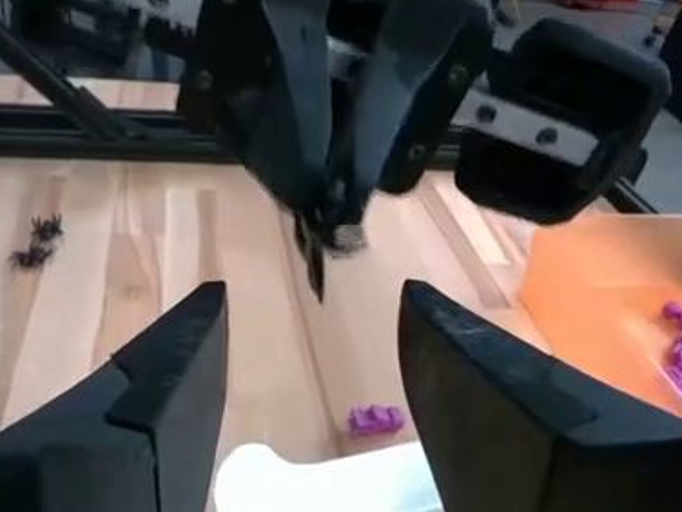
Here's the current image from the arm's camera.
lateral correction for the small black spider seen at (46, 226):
left
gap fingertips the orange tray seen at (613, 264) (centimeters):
45
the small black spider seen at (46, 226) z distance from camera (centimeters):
47
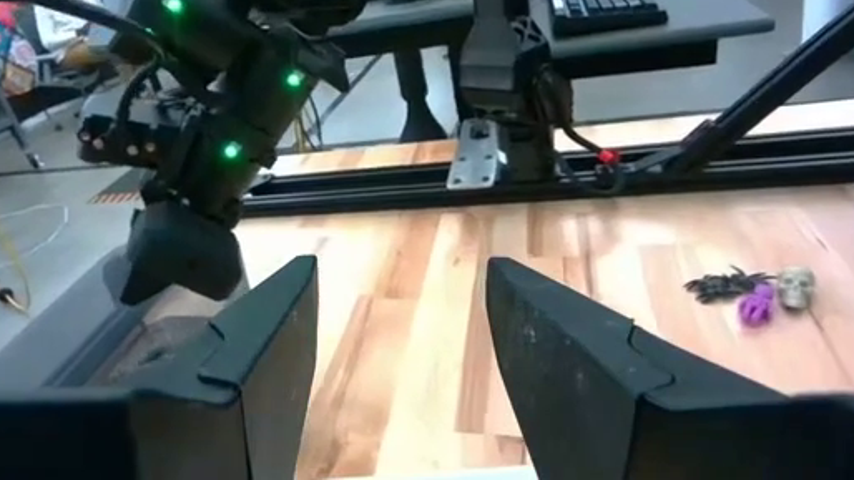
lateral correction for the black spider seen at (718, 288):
right
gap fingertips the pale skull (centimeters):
38
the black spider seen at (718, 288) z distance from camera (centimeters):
39
